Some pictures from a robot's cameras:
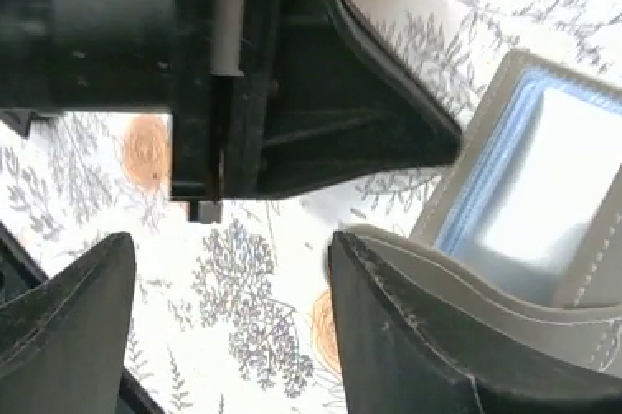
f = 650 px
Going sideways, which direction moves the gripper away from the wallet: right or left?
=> left
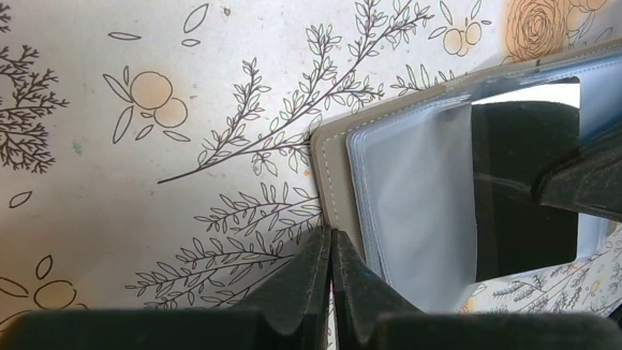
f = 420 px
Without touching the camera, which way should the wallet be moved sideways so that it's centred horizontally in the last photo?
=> left
